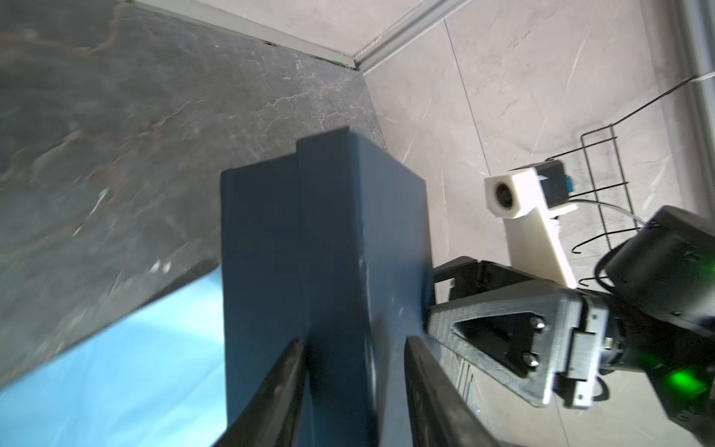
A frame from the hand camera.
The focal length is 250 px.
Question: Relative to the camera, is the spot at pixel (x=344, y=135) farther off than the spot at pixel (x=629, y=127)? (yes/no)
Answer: No

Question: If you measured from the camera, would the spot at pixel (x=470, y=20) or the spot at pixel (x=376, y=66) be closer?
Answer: spot at pixel (x=470, y=20)

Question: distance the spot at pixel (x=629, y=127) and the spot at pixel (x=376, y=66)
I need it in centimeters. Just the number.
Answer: 47.8

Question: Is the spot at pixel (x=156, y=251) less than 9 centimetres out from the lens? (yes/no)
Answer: No

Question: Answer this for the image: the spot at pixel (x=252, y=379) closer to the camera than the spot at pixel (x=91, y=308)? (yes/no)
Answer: Yes

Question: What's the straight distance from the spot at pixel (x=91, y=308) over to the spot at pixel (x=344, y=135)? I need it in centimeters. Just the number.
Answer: 19.9

